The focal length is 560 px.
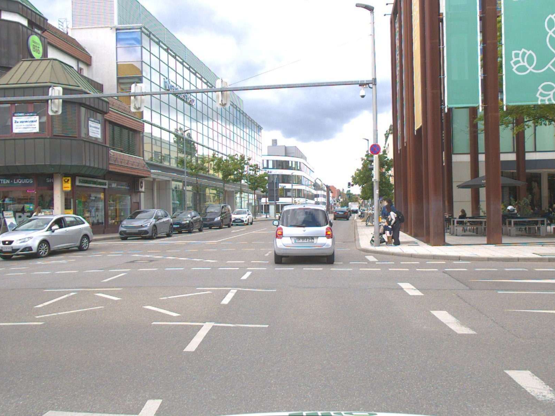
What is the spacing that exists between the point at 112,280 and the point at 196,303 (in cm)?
392

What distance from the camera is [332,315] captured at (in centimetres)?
785

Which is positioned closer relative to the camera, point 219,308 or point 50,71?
point 219,308

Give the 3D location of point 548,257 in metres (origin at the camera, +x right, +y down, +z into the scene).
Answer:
(7.34, 1.27, 14.82)

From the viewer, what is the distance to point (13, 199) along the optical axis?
101ft

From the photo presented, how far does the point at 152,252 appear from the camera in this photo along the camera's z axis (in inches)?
804

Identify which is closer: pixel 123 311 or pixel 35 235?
pixel 123 311

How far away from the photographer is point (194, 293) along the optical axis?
10109mm

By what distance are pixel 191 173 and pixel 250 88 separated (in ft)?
105

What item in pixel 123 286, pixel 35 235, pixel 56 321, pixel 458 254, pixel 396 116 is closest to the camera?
pixel 56 321

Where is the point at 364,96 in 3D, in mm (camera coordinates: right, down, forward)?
(3198, -3880, 20355)

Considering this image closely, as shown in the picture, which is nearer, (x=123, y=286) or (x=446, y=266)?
(x=123, y=286)

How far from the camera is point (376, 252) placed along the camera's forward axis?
18186mm

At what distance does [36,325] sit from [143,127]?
114 ft

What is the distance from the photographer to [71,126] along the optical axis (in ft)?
98.6

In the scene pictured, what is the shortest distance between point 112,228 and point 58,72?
10.2m

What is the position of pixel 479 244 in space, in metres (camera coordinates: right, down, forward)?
(6.96, 1.19, 18.97)

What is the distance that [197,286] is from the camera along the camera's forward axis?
11057mm

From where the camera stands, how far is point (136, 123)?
39.9 metres

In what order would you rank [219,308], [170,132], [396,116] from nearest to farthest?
[219,308]
[396,116]
[170,132]

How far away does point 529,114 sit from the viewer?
27.4 metres

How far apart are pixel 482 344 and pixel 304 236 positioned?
8.29m

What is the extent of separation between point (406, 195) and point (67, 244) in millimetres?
17028
